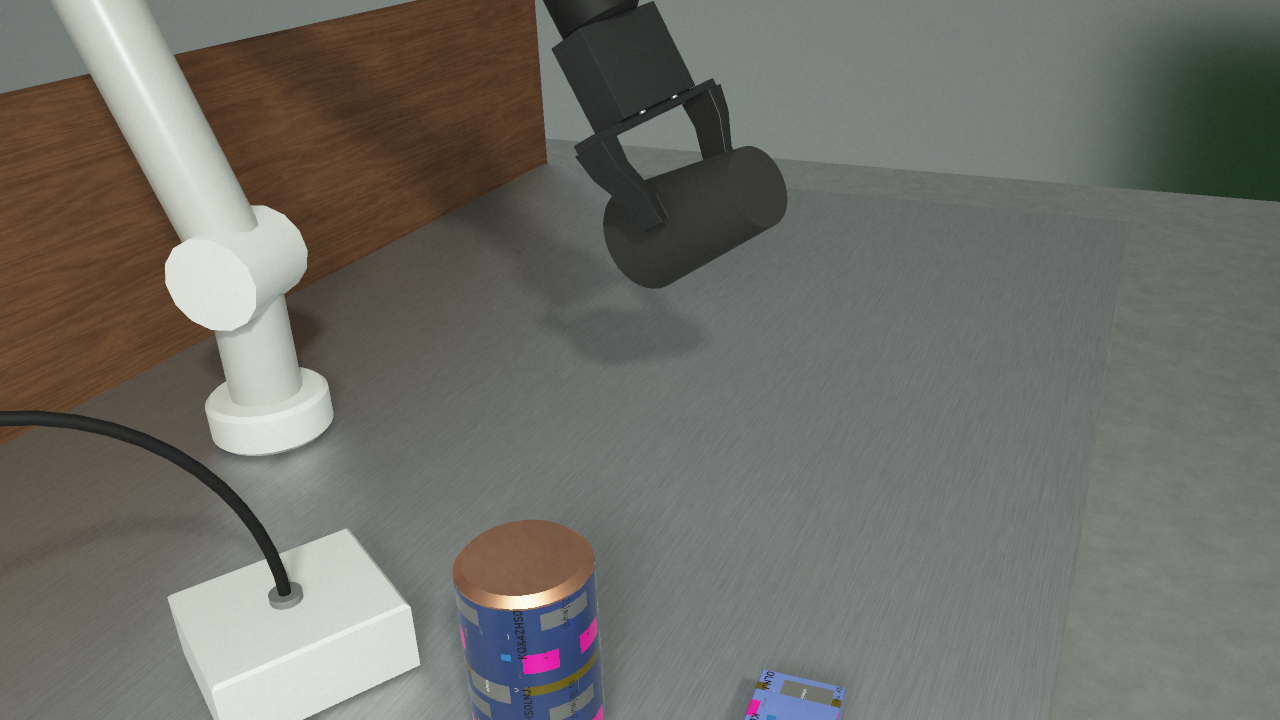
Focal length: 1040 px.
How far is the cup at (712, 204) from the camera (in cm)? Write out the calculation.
Physical size: about 12.7 cm
Endpoints: (611, 255), (779, 171)
Size in the image = sqrt((779 - 611)^2 + (255 - 171)^2) = 188 px
Depth = focal length * physical size / size in the image = 1040 * 12.7 / 188 = 70.3 cm
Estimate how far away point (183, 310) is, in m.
0.768
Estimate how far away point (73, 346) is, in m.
0.887
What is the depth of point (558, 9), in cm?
65.8
